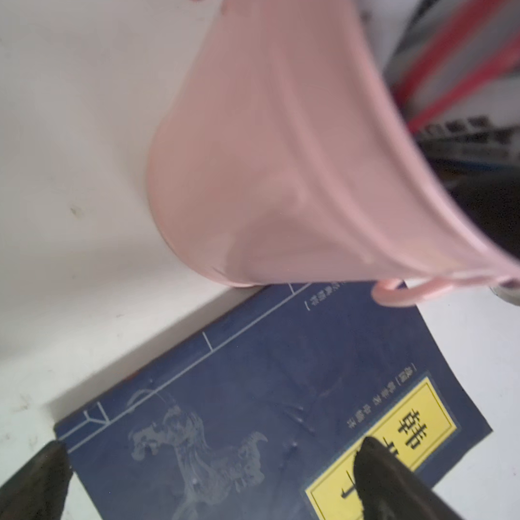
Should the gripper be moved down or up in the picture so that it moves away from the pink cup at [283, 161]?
Down
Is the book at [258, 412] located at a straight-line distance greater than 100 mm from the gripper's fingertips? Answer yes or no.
No
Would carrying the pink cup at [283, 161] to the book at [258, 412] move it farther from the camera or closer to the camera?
Farther
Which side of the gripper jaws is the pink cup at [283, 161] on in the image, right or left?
Right
